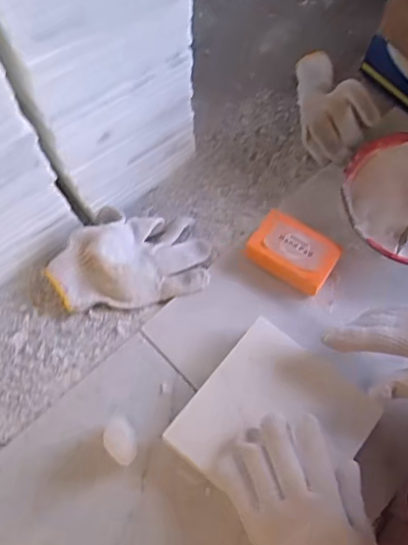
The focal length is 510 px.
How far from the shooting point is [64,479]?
49.8 centimetres

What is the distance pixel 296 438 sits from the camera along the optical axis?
1.451 ft

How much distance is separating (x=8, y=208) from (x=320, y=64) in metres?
0.41

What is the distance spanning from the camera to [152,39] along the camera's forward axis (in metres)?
0.46

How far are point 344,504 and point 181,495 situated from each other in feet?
0.54

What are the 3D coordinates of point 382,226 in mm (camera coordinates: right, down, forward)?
(199, -50, 560)

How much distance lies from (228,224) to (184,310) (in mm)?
123

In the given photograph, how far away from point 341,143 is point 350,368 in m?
0.28

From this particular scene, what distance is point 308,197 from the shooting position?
61.4 cm

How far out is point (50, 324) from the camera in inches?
22.70

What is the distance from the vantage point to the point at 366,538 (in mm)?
401

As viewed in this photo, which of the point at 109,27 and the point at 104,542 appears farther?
the point at 104,542

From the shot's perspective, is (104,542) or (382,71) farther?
(382,71)

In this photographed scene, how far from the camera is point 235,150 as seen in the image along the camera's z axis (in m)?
0.66

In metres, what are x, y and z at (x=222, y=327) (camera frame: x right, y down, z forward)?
(0.021, 0.060, 0.551)

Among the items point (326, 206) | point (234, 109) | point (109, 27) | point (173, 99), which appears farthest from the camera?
point (234, 109)

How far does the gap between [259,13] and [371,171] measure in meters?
0.31

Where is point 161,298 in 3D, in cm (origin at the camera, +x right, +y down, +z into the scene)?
(-4.6, 3.0, 57.8)

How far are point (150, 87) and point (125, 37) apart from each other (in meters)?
0.07

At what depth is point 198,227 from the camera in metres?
0.62

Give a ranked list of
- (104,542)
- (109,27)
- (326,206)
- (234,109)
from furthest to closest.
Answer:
(234,109) → (326,206) → (104,542) → (109,27)

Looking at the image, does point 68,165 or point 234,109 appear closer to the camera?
point 68,165

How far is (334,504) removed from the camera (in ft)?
1.34
